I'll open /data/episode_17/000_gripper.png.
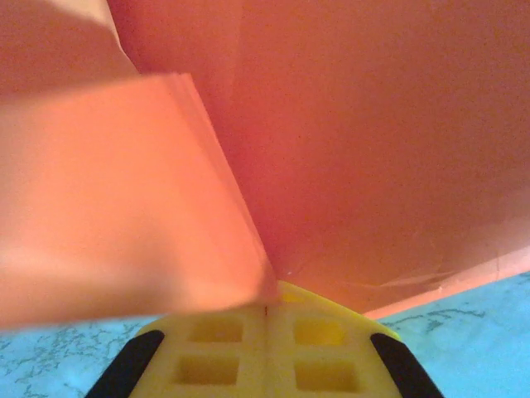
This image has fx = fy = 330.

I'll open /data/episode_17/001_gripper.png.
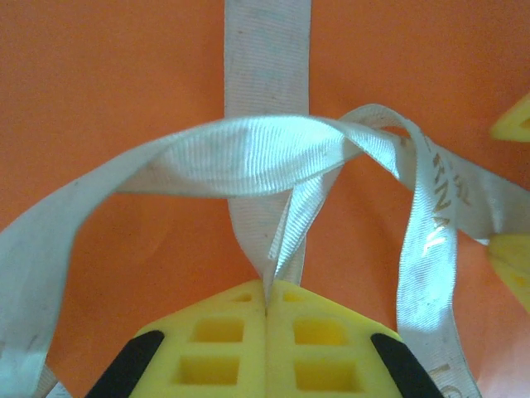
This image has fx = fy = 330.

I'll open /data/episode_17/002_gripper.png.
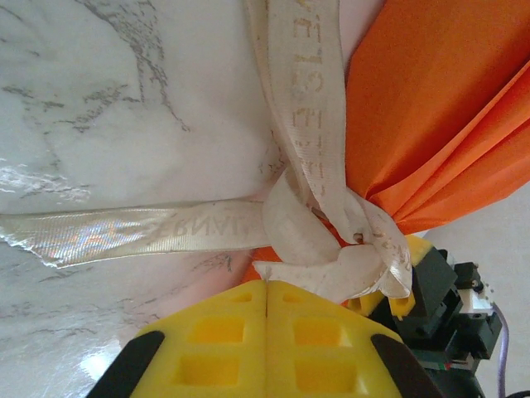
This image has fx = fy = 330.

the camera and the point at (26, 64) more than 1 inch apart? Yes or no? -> yes
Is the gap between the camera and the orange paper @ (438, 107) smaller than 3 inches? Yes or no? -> no
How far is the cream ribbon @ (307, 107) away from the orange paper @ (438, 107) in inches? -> 2.1 inches
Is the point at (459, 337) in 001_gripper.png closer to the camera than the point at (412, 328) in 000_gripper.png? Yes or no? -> no
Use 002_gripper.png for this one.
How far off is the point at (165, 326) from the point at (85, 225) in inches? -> 2.5 inches
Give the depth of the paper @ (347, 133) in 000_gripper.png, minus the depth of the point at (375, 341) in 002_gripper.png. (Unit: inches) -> 0.9 inches
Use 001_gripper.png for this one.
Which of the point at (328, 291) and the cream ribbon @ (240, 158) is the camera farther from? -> the point at (328, 291)
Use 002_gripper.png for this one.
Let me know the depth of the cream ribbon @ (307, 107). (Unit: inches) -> 3.9 inches
